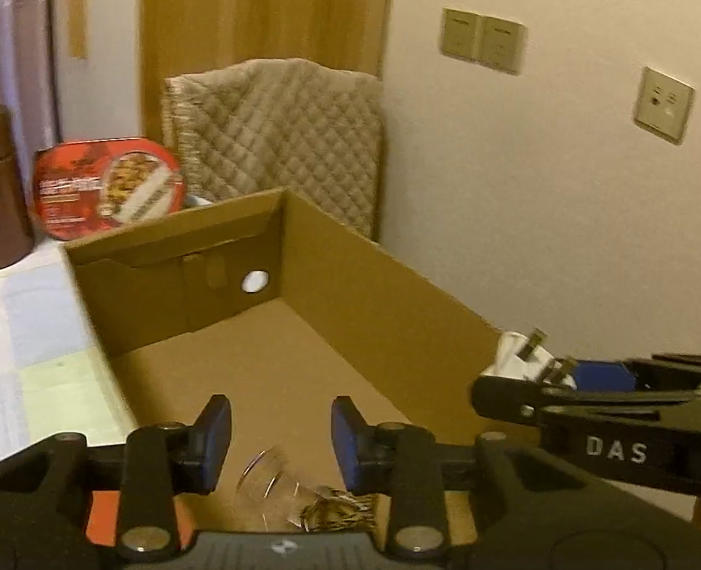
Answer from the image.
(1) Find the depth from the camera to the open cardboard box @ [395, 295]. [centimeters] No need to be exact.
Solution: 36 cm from the camera.
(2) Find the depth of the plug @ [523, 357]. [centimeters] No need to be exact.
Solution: 22 cm from the camera.
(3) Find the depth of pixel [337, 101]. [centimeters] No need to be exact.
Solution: 78 cm from the camera.
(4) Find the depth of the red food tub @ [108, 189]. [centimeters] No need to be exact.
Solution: 52 cm from the camera.
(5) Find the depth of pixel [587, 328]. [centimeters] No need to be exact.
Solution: 75 cm from the camera.
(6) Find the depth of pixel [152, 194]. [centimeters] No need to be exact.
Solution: 55 cm from the camera.
